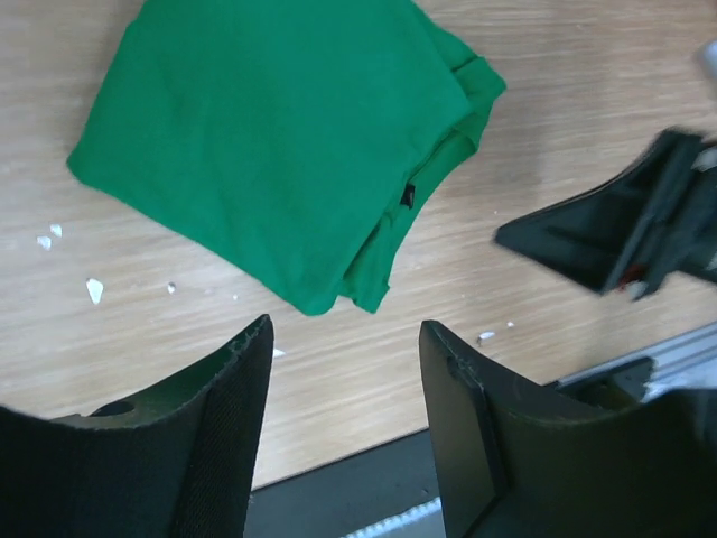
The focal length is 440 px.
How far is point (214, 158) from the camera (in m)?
0.28
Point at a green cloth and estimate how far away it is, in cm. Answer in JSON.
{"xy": [267, 128], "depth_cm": 28.7}
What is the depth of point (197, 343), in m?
0.33
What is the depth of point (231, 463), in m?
0.10
